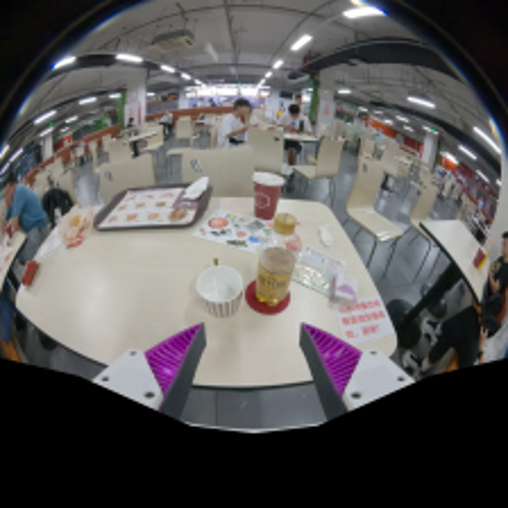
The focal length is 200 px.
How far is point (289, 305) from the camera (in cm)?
36.9
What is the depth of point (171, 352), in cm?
9.8
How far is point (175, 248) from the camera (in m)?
0.46
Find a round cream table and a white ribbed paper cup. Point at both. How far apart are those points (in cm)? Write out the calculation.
Round cream table: at (103, 284), depth ~ 35.3 cm
White ribbed paper cup: at (218, 289), depth ~ 37.0 cm
Difference in the image plane ~ 28.3 cm
Depth difference = 37.0 - 35.3 = 1.7 cm
Total distance = sqrt(difference in the image plane**2 + depth difference**2) = sqrt(28.3**2 + 1.7**2) = 28.4 cm
